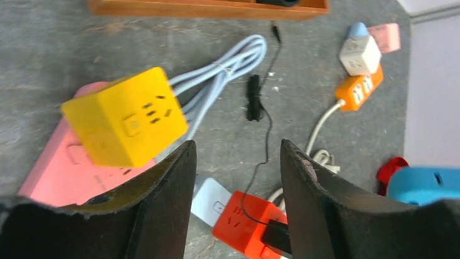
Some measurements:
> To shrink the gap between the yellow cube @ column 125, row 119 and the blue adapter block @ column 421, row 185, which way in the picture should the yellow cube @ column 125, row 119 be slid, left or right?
right
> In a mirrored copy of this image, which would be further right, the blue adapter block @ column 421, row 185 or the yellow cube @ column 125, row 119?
the yellow cube
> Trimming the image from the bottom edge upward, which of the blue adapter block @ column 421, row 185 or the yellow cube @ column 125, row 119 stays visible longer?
the yellow cube
